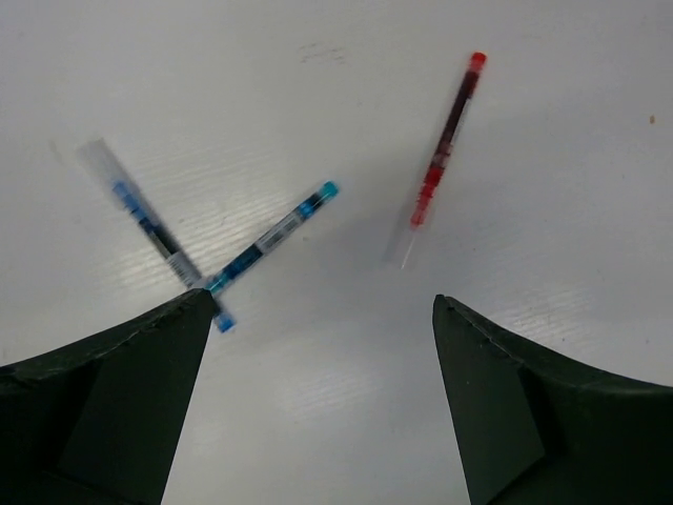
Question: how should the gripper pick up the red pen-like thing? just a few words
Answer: gently, around its middle

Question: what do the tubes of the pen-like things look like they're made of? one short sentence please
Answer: they look like they're made of clear plastic.

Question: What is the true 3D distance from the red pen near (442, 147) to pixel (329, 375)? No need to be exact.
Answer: 6 inches

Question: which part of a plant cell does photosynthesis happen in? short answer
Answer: the chloroplasts

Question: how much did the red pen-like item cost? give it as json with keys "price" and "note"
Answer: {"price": null, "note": "can't tell the price from the photo"}

